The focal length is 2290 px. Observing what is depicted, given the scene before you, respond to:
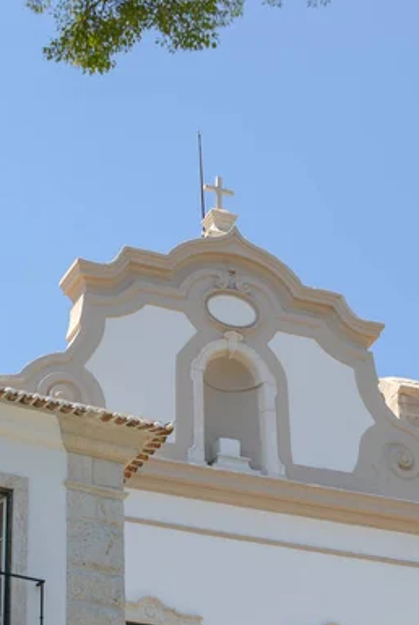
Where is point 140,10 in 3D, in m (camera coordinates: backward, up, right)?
(-15.81, 2.09, -0.48)

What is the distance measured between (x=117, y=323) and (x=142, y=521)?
249 cm

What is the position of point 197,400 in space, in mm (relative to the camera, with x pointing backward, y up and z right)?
(-24865, -954, -132)

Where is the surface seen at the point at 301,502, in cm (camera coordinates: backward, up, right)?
(-2448, -203, 98)

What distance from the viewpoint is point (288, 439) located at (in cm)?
2518

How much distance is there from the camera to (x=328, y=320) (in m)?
26.3

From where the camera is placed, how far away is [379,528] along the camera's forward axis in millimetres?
24833

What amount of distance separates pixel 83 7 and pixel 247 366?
9.97m

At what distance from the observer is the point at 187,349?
25.1 metres

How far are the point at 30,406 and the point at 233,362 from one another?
695 cm

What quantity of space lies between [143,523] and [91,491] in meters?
4.66

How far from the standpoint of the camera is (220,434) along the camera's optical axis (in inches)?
989

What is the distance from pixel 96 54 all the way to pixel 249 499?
923 cm

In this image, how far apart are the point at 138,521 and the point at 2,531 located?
5223mm

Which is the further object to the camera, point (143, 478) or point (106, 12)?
point (143, 478)

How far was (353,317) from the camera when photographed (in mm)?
26307

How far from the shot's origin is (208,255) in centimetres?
2589

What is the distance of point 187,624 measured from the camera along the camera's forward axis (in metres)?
23.1

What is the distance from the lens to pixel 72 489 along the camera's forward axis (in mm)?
18792

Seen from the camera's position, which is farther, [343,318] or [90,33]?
[343,318]

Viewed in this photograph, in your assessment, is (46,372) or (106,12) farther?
(46,372)
